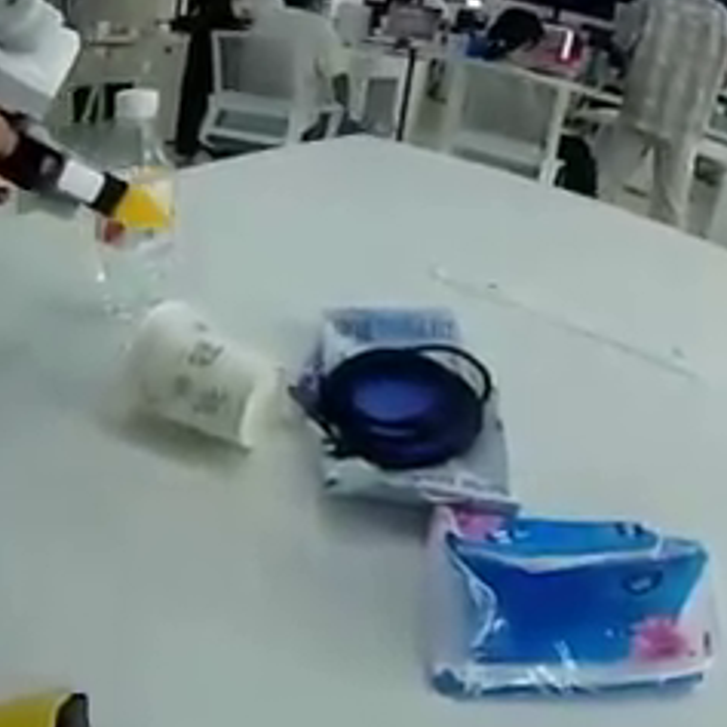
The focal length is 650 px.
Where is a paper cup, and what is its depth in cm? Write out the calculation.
Location: (213, 388)
Endpoints: (179, 420), (221, 335)
Apparent size = sqrt((221 - 179)**2 + (420 - 335)**2) = 95 px
True size ~ 5.3 cm
Depth = focal length * true size / apparent size = 650 * 5.3 / 95 = 36.3 cm
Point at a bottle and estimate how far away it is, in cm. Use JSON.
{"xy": [133, 253], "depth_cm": 42.8}
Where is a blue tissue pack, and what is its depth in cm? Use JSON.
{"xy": [547, 605], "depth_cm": 26.9}
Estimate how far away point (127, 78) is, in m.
4.34
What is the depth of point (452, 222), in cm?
80.9
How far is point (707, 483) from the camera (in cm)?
41.8
